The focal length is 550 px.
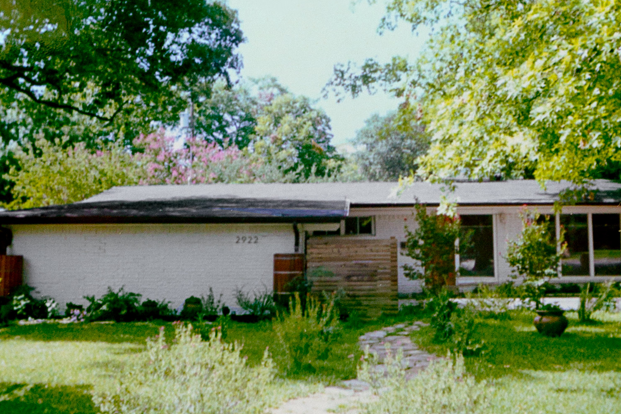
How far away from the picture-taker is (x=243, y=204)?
14753 mm

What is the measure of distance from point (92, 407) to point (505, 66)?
27.9 ft

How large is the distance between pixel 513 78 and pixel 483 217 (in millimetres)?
9329

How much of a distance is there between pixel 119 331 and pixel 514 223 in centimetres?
1184

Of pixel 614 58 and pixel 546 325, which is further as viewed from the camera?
pixel 546 325

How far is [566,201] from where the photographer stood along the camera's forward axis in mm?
13752

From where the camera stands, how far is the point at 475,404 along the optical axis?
4142 mm

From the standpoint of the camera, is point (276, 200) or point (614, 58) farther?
point (276, 200)

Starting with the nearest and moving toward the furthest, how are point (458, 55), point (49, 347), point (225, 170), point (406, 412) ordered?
point (406, 412), point (49, 347), point (458, 55), point (225, 170)

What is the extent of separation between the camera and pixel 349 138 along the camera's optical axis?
4672 cm

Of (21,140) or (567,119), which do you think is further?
(21,140)

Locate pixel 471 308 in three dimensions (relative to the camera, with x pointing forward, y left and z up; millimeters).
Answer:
(10701, -3153, -1980)

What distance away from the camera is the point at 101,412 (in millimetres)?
4981

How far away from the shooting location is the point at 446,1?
42.8 feet

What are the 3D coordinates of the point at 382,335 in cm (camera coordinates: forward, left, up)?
(968, -127, -227)

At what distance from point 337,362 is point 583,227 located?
12714mm

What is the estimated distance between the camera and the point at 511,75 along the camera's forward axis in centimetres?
813

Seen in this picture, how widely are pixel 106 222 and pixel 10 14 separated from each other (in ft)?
16.3

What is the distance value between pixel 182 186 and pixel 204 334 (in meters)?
13.1

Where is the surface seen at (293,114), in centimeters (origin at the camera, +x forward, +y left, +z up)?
(4029, 122, 679)

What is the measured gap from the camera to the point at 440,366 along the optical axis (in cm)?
455

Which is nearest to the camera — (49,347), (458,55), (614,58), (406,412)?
(406,412)

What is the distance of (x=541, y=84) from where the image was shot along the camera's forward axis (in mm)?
8156
